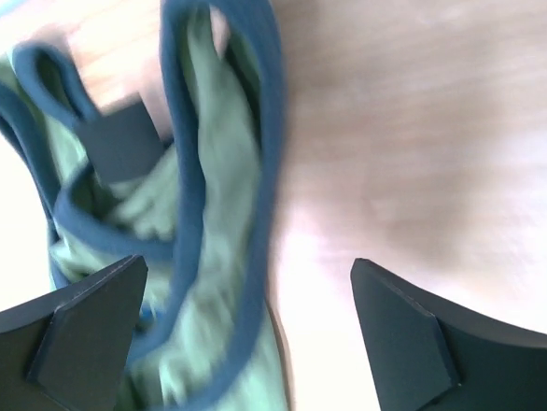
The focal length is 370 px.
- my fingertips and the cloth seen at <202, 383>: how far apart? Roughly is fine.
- 10 centimetres.
